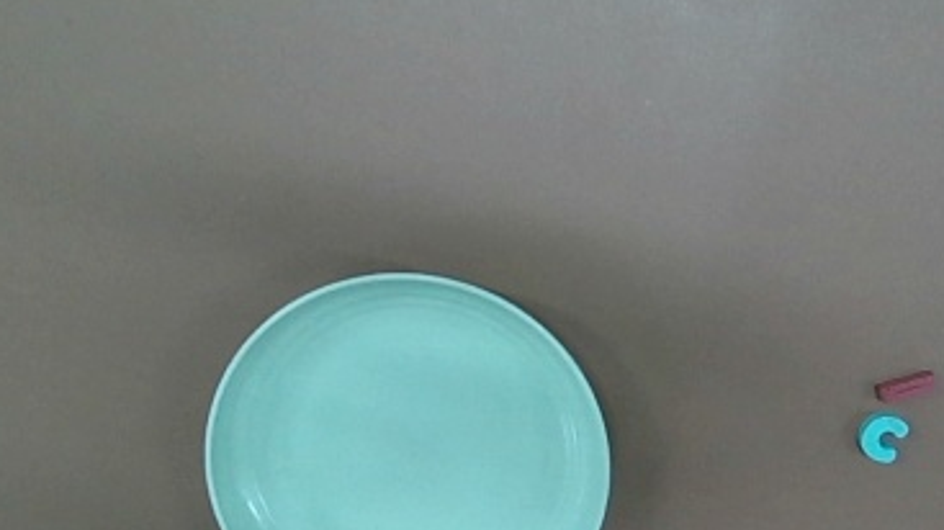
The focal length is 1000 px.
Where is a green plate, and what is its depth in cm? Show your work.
Position in the image: (405, 456)
Edges: (207, 461), (608, 461)
Apparent size = 608 - 207 = 401 px
True size ≈ 19.6 cm
Depth = focal length × true size / apparent size = 1000 × 19.6 / 401 = 48.9 cm
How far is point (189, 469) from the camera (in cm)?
51.2
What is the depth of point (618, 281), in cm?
49.0
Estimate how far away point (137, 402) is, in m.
0.504
